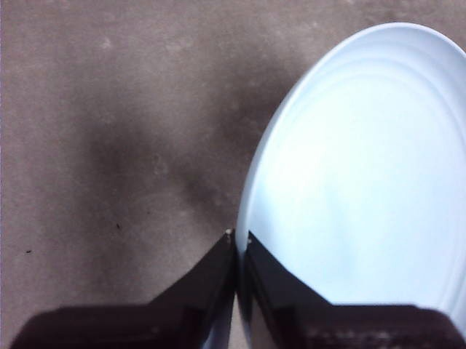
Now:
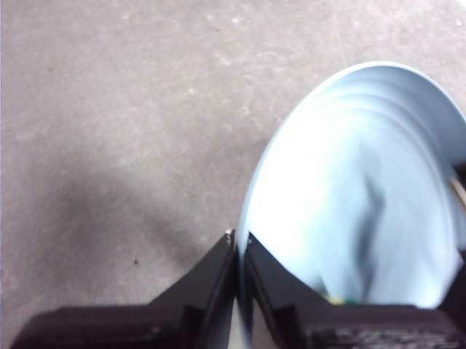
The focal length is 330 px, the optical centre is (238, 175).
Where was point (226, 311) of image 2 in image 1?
on the gripper
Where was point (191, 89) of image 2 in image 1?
[314, 24]
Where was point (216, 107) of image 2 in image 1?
[336, 44]
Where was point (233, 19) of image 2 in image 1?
out of view
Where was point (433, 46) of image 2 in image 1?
out of view
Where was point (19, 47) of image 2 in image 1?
out of view
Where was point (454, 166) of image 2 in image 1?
out of view
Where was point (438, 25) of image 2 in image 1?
out of view
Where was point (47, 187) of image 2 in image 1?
[191, 96]
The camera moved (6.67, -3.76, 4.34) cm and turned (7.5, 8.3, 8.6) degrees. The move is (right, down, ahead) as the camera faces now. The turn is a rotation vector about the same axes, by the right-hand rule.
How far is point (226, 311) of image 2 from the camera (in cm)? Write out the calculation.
Match in image 1: it moves with the camera, so can't triangulate
Depth ≈ 10.6 cm
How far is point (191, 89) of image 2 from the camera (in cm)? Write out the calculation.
Match in image 1: (314, 24)
Lens distortion: small
With the camera's turn undone = (314, 24) rotated by (-7.5, -8.3, -8.6) degrees = (244, 70)
Shift in x = 244 - 191 = 53 px
Pixels from centre = 244 - 238 = 6 px
Depth = (focal length · move right - pixels from centre · move ahead) / shift = (330 · 6.67 - 6 · 4.34) / 53 = (2201.1 - 26.04) / 53 = 2175.06 / 53 = 41.0 cm
